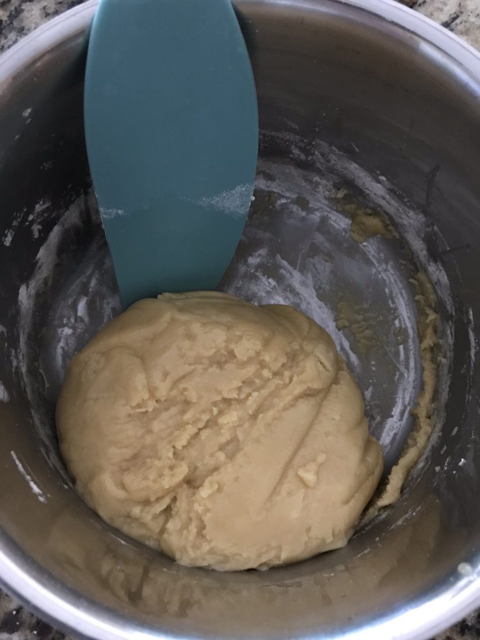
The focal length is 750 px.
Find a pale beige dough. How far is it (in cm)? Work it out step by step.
Pixel: (218, 432)
Edges: (67, 376), (372, 489)
Span in the image = sqrt((372 - 67)^2 + (489 - 376)^2) = 325 px
Actual span: about 12.0 cm
Depth = focal length * actual span / span in the image = 750 * 12.0 / 325 = 27.7 cm
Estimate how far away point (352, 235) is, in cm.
34.4
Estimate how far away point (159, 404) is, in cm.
28.0
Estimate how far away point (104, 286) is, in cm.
33.0
